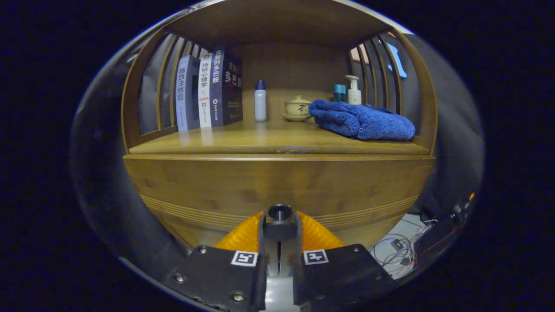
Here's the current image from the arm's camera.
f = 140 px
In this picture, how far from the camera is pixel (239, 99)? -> The depth is 40.3 cm.
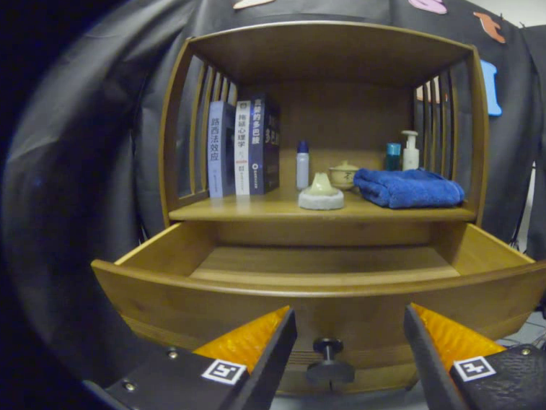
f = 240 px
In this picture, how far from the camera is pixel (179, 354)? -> The depth is 7.8 cm.
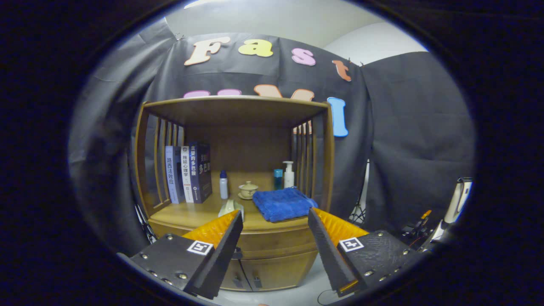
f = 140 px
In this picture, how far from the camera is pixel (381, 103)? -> The depth is 84.2 cm.
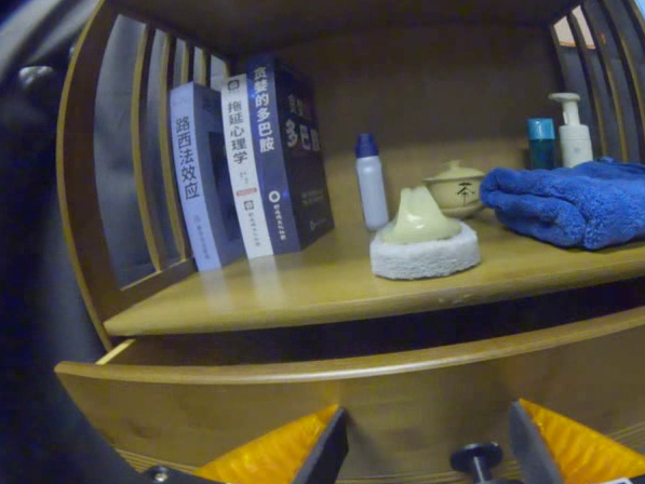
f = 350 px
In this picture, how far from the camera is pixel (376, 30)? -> The depth is 48.4 cm.
